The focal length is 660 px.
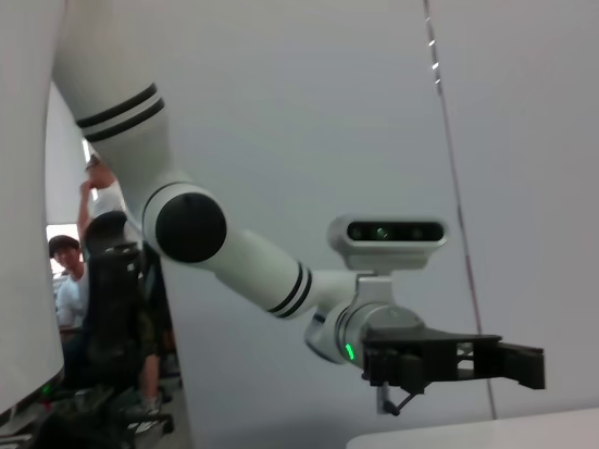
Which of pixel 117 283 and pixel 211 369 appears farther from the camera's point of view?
pixel 117 283

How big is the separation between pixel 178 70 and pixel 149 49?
0.149ft

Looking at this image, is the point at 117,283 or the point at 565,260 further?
the point at 117,283

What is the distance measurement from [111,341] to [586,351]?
291.9cm

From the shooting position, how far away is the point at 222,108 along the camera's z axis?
2.778 feet

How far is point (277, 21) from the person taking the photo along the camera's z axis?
83.5 centimetres

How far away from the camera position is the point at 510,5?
81.3 centimetres

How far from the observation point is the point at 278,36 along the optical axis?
32.90 inches

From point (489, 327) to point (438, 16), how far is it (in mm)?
393

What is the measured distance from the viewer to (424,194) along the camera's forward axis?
2.741 ft

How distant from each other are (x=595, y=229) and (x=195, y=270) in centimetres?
50.7

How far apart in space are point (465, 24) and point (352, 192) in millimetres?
245

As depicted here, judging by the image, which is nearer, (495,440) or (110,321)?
(495,440)

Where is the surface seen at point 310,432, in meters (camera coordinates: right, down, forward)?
(0.014, 0.275, 0.867)

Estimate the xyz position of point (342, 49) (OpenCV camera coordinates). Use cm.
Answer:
(5.4, -21.9, 83.1)

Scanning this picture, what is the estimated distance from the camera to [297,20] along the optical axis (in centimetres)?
83.3

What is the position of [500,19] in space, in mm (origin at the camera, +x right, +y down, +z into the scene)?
(244, -249, 815)

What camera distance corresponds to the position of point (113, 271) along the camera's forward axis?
3.367m

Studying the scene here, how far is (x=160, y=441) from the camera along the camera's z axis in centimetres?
317.5

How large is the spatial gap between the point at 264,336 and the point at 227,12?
0.418m

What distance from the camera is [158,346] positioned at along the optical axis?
353.8cm
